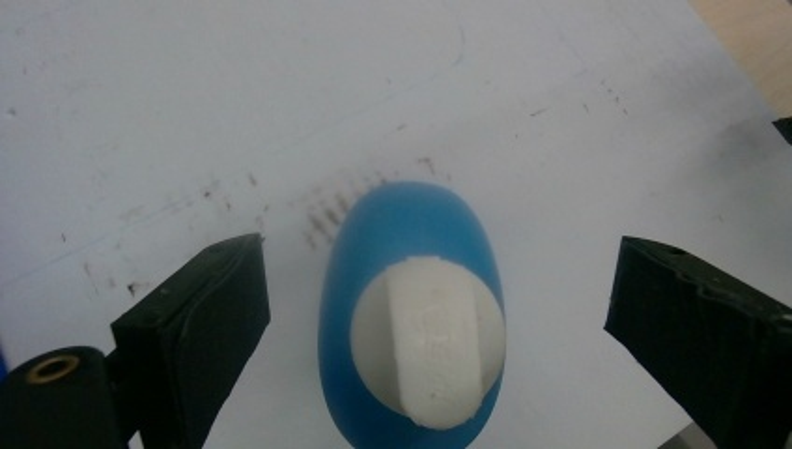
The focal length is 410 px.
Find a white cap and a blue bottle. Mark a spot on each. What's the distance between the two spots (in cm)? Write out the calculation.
White cap: pixel (426, 337), depth ≈ 7.6 cm
Blue bottle: pixel (411, 315), depth ≈ 7.8 cm
Difference across the image ≈ 0.5 cm
Depth difference = 7.8 - 7.6 = 0.2 cm
Total distance = √(difference across the image² + depth difference²) = √(0.5² + 0.2²) = 0.5 cm
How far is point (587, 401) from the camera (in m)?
0.266
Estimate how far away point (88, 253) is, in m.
0.262
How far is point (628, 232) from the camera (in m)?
0.296
